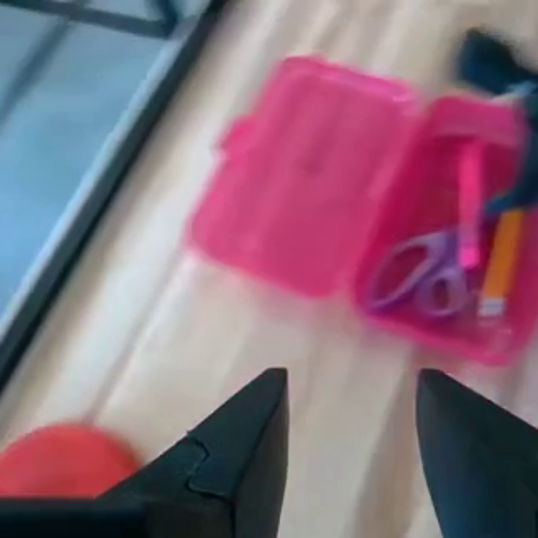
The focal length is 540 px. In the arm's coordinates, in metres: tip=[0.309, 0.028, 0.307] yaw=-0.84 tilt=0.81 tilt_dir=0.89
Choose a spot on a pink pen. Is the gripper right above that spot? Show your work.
Pink pen: at (470, 157)
Where the gripper would land: (397, 517)
Error right in the image: about 0.084 m
Error up in the image: about 0.293 m
Image right, in the arm's axes = (cos(yaw), sin(yaw)) = (cos(-0.84), sin(-0.84)) = (0.667, -0.745)
Image up, in the arm's axes = (-sin(yaw), cos(yaw)) = (0.745, 0.667)
Move = error right * image right + error up * image up = 0.084 * (0.667, -0.745) + 0.293 * (0.745, 0.667) = (0.274, 0.133) m
Target = tip + move = (0.309, 0.028) + (0.274, 0.133) = (0.583, 0.161) m
Distance to move = sqrt(0.274^2 + 0.133^2) = 0.305 m
Lined up (within 0.02 m)? 0.305 >= 0.02, so no
